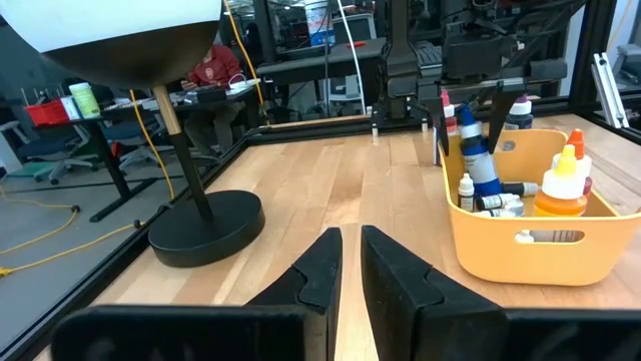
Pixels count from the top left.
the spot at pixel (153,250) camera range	16in
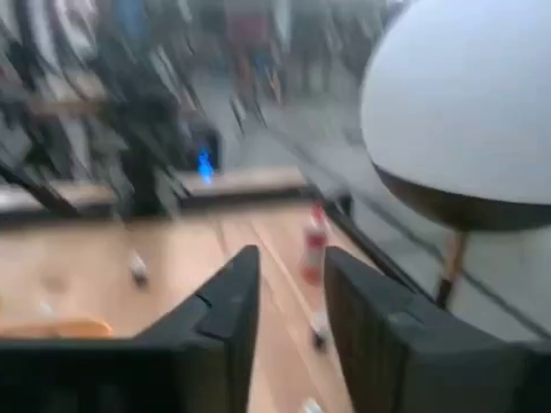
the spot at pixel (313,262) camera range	21in
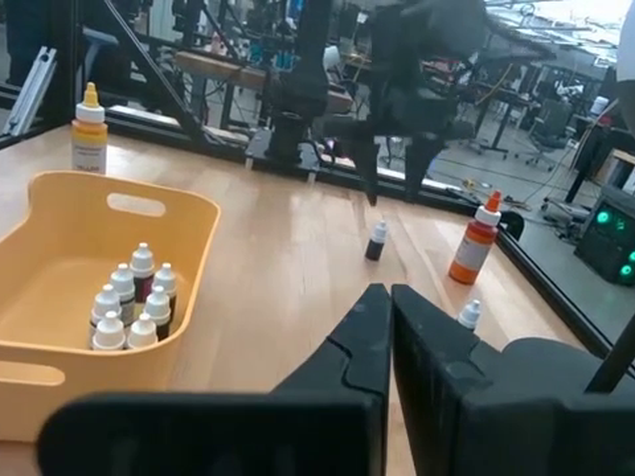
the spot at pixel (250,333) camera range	14in
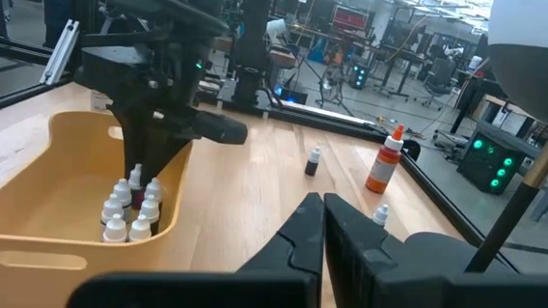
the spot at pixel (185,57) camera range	11in
